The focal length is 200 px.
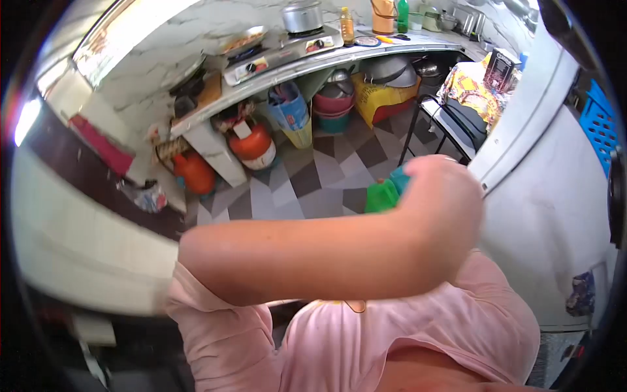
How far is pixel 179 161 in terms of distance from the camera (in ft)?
4.105

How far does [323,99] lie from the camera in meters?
1.397

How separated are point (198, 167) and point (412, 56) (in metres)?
1.991

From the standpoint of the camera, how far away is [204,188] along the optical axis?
1.557m

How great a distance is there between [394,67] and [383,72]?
10.3 cm

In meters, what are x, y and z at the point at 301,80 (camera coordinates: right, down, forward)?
(-0.133, -0.858, 1.301)

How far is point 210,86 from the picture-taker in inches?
39.72

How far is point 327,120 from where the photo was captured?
5.214ft

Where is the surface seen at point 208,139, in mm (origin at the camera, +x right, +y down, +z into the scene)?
(-767, -398, 1199)

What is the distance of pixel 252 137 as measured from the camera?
4.393ft

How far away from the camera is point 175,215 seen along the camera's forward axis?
165.8 centimetres

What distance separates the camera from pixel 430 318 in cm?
17.1

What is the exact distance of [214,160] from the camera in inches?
52.72

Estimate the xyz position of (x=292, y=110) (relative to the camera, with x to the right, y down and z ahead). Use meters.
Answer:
(-0.178, -0.583, 1.257)
